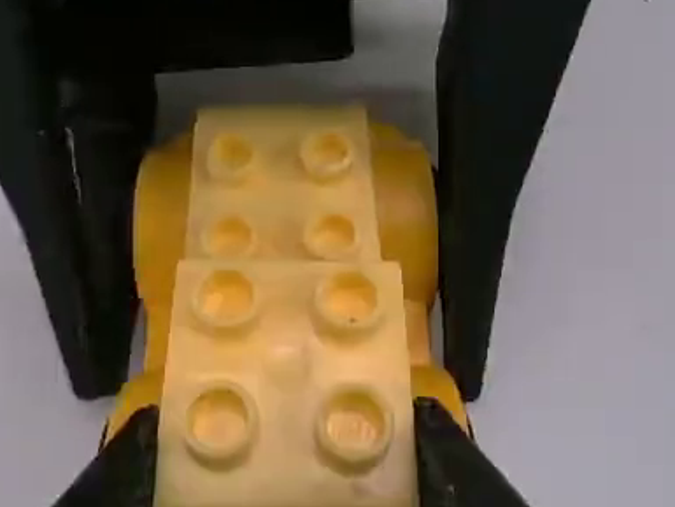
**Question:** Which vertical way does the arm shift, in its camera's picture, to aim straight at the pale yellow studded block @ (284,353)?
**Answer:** Up.

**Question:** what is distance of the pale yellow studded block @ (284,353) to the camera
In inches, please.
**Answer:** 3.6 in.

